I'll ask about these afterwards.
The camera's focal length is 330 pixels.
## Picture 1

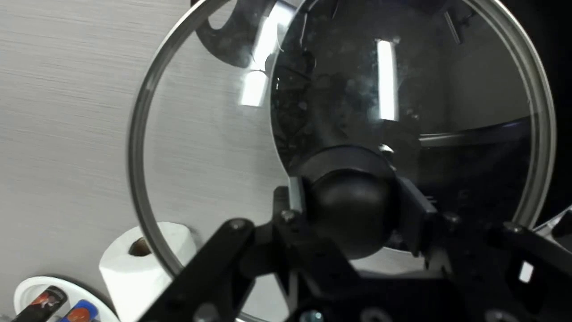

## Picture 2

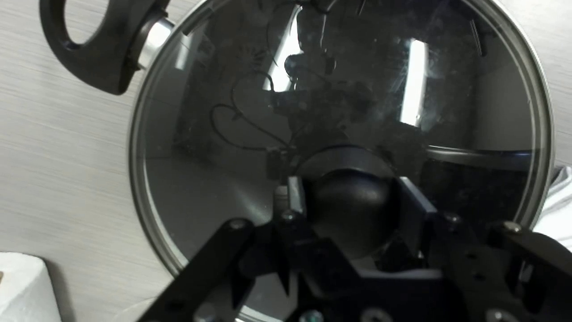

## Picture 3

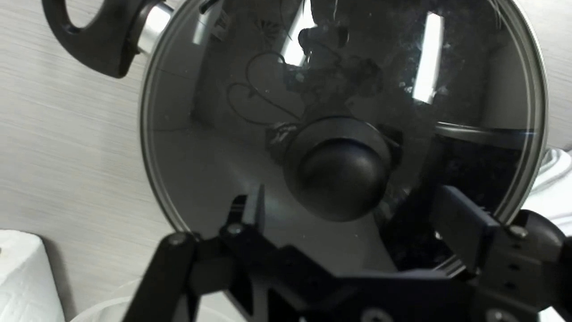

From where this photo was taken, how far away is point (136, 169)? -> 0.339 m
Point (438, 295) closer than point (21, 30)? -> yes
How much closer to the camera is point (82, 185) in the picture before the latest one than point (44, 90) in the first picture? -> 0.078 m
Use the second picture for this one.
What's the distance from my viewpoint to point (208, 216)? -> 0.207 m
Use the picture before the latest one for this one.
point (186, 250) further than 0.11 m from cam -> yes
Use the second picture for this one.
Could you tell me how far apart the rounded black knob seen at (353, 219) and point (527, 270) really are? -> 0.066 m
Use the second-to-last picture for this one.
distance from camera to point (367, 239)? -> 0.153 m
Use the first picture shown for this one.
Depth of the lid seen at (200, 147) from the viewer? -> 0.405 m
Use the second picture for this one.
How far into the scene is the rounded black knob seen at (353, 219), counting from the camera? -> 0.151 m
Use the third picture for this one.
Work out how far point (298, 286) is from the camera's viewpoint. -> 0.084 m
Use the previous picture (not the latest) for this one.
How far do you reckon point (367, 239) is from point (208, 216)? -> 0.103 m
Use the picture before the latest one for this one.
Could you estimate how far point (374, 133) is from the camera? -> 0.194 m
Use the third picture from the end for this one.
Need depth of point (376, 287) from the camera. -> 0.086 m
